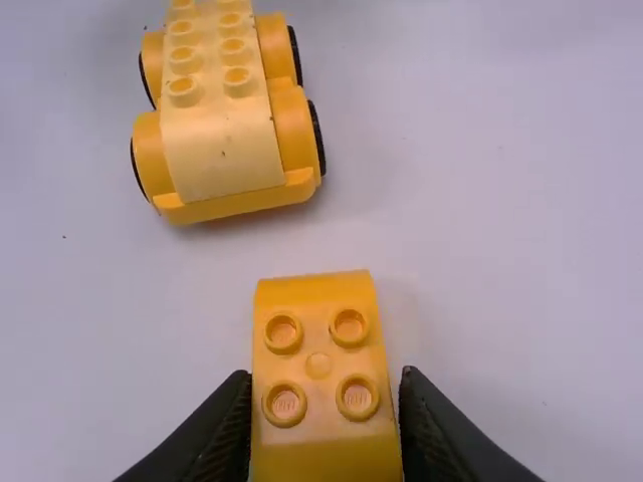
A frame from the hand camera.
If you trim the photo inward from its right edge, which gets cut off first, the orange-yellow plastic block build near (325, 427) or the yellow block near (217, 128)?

the orange-yellow plastic block build

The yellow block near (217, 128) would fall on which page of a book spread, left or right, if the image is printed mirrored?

right

